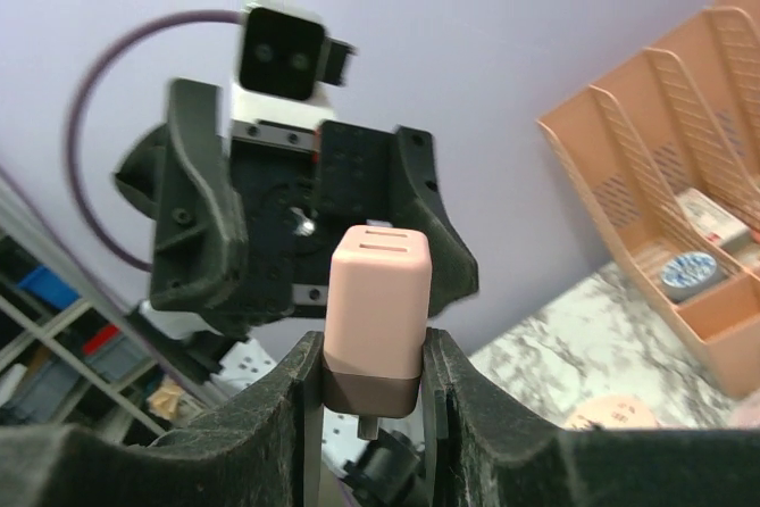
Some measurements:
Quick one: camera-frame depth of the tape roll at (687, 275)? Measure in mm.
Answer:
574
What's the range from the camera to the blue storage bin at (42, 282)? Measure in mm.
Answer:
2133
